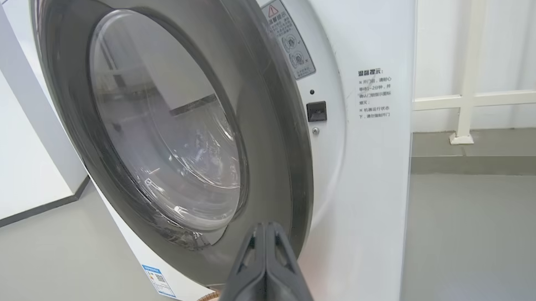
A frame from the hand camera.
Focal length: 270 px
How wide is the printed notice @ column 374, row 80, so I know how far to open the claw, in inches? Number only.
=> 1.2
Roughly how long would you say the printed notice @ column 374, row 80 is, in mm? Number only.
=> 45
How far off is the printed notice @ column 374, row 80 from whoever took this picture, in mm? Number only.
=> 252
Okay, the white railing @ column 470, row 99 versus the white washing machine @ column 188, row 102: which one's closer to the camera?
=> white washing machine
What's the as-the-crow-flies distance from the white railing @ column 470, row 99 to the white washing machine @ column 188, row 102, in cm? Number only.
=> 96.4
